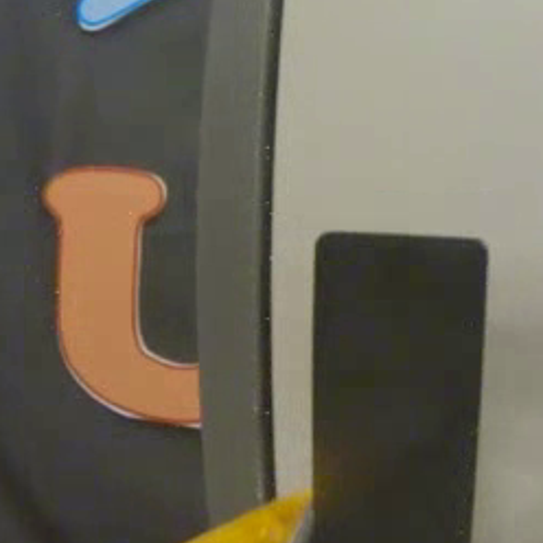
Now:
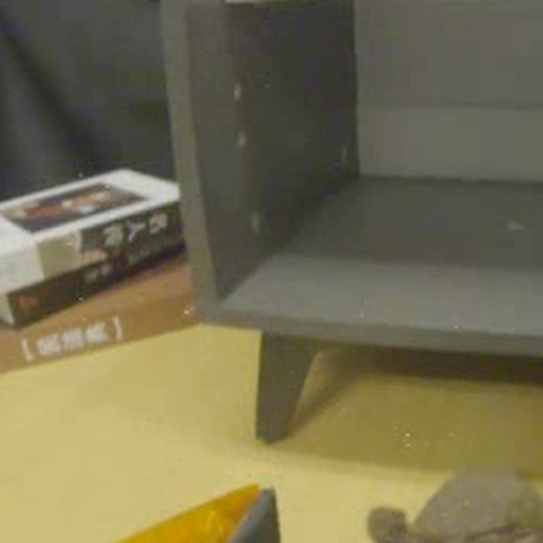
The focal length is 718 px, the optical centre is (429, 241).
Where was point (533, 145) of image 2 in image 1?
out of view
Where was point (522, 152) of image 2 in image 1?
out of view
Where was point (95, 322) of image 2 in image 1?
out of view
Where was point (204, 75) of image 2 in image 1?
out of view
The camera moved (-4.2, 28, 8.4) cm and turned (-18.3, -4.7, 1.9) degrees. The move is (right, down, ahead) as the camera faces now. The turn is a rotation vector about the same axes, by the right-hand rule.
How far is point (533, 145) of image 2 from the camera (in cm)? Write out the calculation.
In image 1: out of view, so can't triangulate
Depth ≈ 65.4 cm
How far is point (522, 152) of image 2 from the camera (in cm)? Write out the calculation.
In image 1: out of view, so can't triangulate
Depth ≈ 65.8 cm
